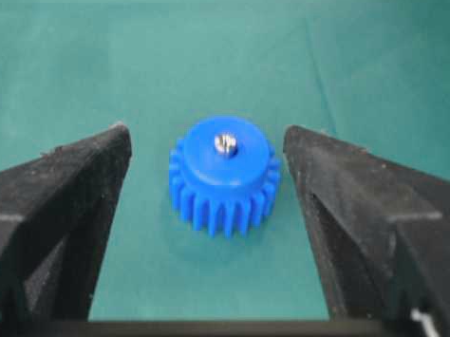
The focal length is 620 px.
Prompt: How broad is the blue gear?
Response: 6.3 centimetres.

Prompt: Estimate how far the green cloth @ x=348, y=9 lies from the blue gear @ x=219, y=192 in the physical scene.
Response: 22.5 centimetres.

Prompt: Of the green cloth and the blue gear, which sits deeper in the scene?
Response: The green cloth.

